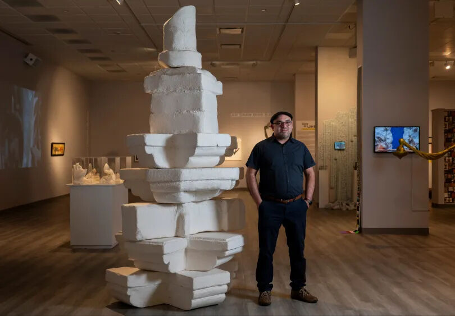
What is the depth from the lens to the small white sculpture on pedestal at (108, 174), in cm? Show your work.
Edges: (106, 163), (106, 184)
Actual size across the line of sight ≈ 32.4 cm
Size in pixels = 184 - 163 = 21 px
Focal length ≈ 490 px
Distance from the camera = focal length * actual size / size in pixels = 490 * 32.4 / 21 = 756.0 cm
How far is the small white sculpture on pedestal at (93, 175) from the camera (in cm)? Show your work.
Edges: (90, 163), (90, 183)
Actual size across the line of sight ≈ 31.1 cm
Size in pixels = 183 - 163 = 20 px
Distance from the camera = focal length * actual size / size in pixels = 490 * 31.1 / 20 = 762.0 cm
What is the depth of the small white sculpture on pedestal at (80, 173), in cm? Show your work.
Edges: (78, 162), (78, 184)
Actual size across the line of sight ≈ 32.5 cm
Size in pixels = 184 - 162 = 22 px
Distance from the camera = focal length * actual size / size in pixels = 490 * 32.5 / 22 = 723.9 cm
